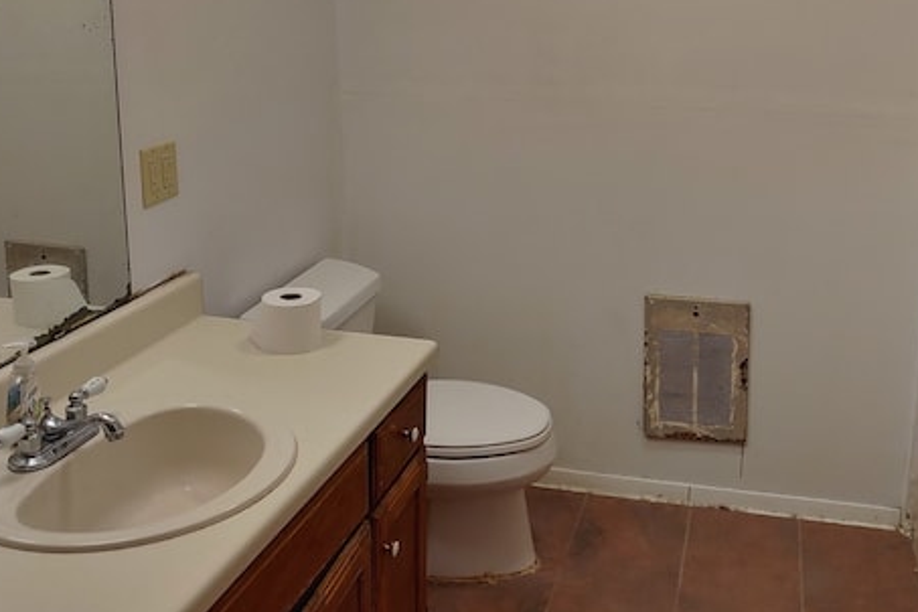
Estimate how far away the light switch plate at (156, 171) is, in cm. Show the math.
Edges: (157, 145), (160, 204)
Physical size ≈ 12.2 cm
Size in the image = √((160 − 157)² + (204 − 145)²) = 59 px
Focal length ≈ 990 px
Depth = focal length × physical size / size in the image = 990 × 12.2 / 59 = 204.7 cm
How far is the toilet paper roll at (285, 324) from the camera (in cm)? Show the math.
Edges: (247, 316), (322, 316)
Physical size ≈ 14.4 cm
Size in the image = 322 − 247 = 75 px
Depth = focal length × physical size / size in the image = 990 × 14.4 / 75 = 190.1 cm
